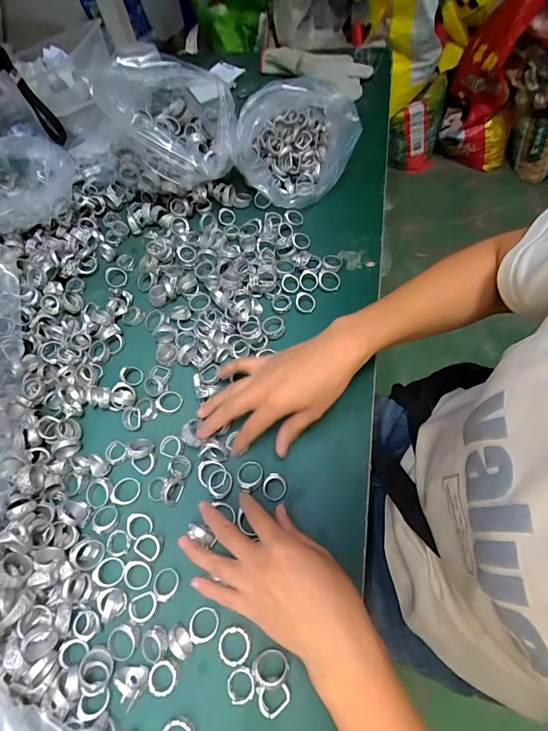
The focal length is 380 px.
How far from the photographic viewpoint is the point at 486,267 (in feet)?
1.225

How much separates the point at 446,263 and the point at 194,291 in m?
0.288

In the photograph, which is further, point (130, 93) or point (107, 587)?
point (130, 93)

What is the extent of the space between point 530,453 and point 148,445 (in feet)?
1.050

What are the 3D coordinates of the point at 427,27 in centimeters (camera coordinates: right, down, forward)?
(49.0, -107.9, 121.0)

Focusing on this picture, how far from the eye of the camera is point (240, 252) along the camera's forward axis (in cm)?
48.3

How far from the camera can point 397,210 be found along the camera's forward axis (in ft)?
4.376

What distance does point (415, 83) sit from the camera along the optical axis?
1.409 m

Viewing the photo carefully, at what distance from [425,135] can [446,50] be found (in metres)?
0.284

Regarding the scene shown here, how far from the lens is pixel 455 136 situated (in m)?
1.500

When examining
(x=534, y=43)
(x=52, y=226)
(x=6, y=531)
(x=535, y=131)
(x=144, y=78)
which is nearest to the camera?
(x=6, y=531)

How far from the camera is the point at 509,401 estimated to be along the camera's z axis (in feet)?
0.811

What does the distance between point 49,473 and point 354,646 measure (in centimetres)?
30.5

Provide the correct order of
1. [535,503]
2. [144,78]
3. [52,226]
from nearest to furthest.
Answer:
[535,503] < [144,78] < [52,226]

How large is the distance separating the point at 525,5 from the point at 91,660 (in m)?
1.748

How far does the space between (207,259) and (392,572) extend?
0.421 metres

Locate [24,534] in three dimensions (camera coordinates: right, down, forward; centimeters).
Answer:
(-20.2, 13.7, 30.8)

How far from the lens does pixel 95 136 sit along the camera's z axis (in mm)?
607

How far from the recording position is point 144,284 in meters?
0.484

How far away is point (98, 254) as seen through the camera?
49.8cm

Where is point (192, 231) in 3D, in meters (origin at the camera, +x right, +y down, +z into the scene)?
(-0.109, -0.179, 0.506)

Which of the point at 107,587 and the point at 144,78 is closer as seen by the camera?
the point at 107,587
